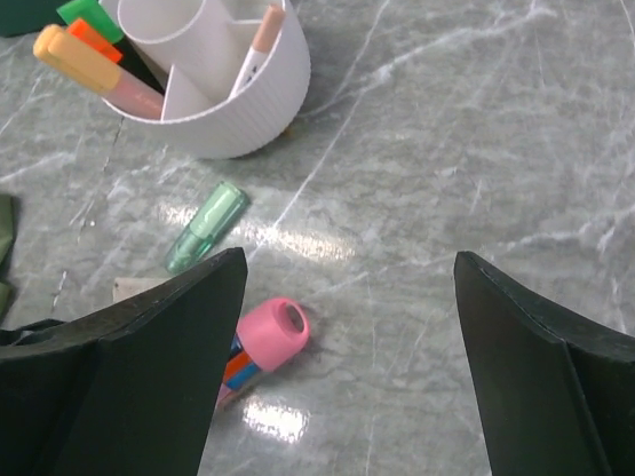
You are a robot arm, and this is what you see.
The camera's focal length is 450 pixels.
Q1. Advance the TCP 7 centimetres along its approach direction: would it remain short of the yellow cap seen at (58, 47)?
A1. Yep

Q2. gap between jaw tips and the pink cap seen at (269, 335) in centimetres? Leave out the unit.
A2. 17.5

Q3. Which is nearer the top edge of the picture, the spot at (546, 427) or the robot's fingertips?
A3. The robot's fingertips

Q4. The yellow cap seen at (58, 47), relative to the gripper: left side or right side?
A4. left

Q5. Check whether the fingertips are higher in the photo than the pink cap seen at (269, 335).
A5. Yep

